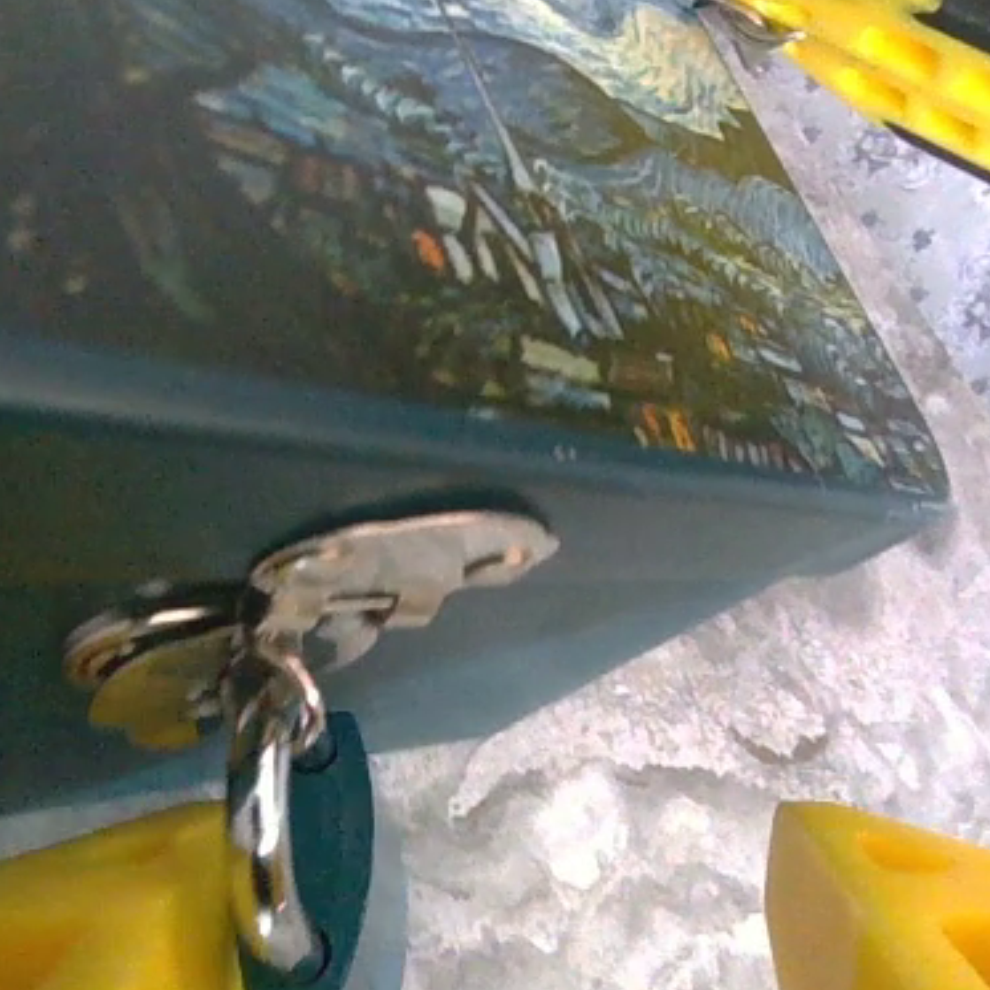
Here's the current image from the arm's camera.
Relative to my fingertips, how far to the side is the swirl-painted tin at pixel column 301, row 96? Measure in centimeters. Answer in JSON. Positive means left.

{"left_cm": 1.6}

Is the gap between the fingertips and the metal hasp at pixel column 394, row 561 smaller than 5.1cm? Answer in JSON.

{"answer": true}

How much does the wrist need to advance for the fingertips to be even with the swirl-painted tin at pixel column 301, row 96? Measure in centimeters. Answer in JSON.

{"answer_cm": 1.0}

